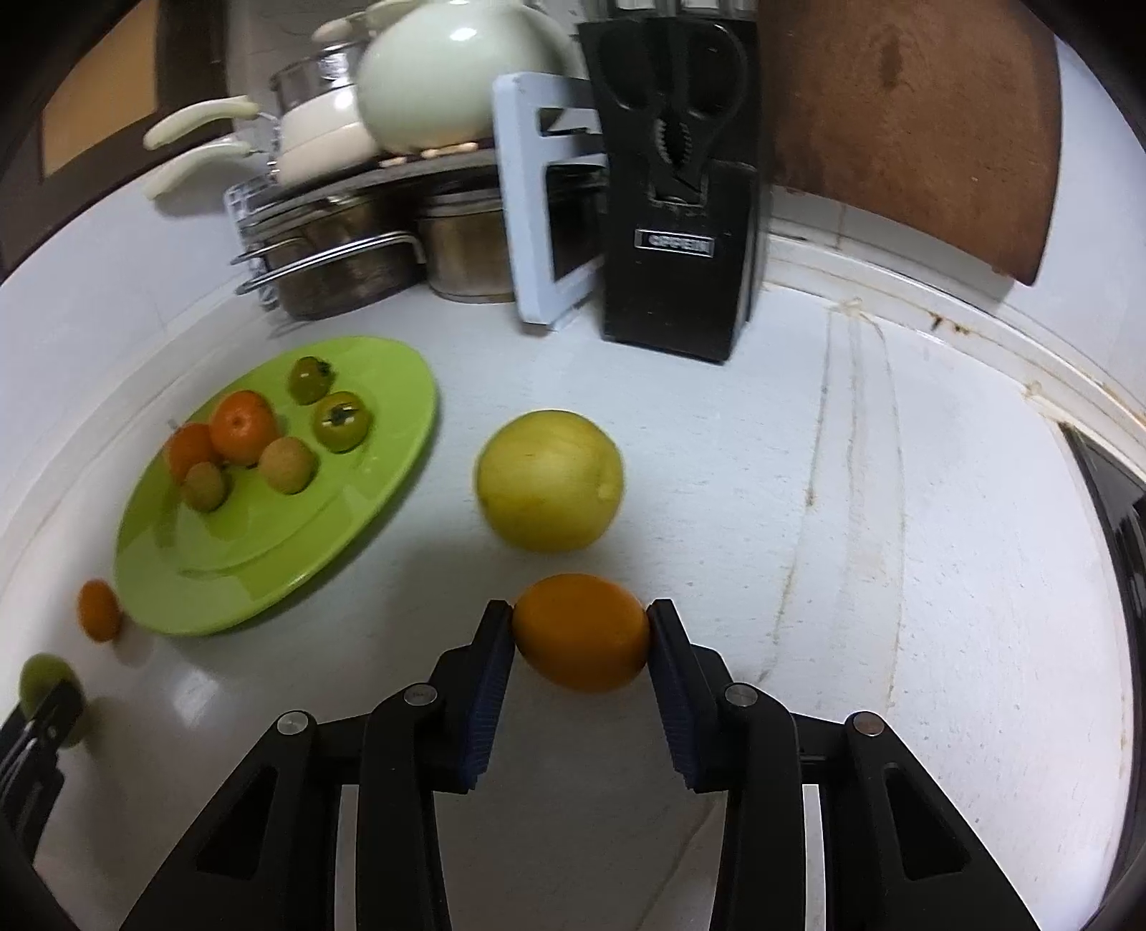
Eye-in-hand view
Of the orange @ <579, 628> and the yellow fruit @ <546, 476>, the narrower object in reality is the orange.
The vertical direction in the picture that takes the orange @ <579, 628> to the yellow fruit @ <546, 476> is up.
